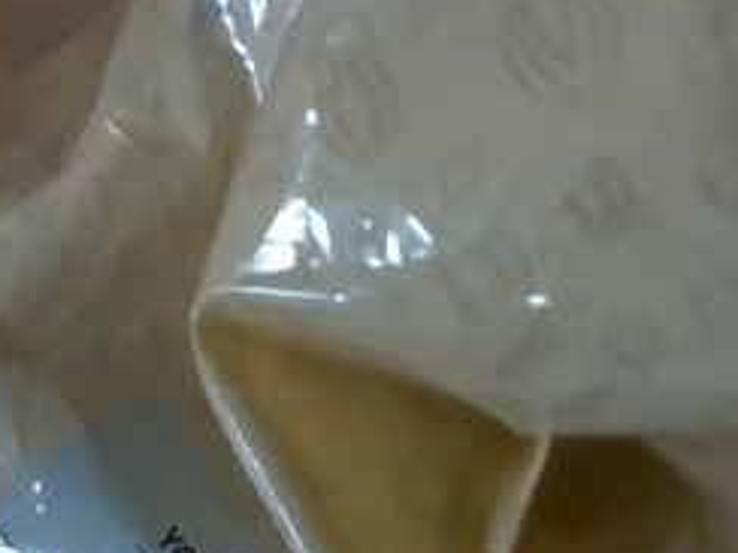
> depth of the surface at (x=198, y=140) relative to the surface at (x=679, y=116), how much more
In cm, please.
5.8 cm
> Could you estimate how far the surface at (x=660, y=349) is from the camera? In cm, please.
13.0 cm
> How far would I have to move to get from the surface at (x=530, y=152) to the surface at (x=548, y=25) in a straight line? In cm, please.
1.8 cm
> Give me the range from the camera to the surface at (x=530, y=152). In cm, please.
13.7 cm
> Less than 20 cm from the camera: is that where the surface at (x=585, y=358) is? (Y/N)
Y
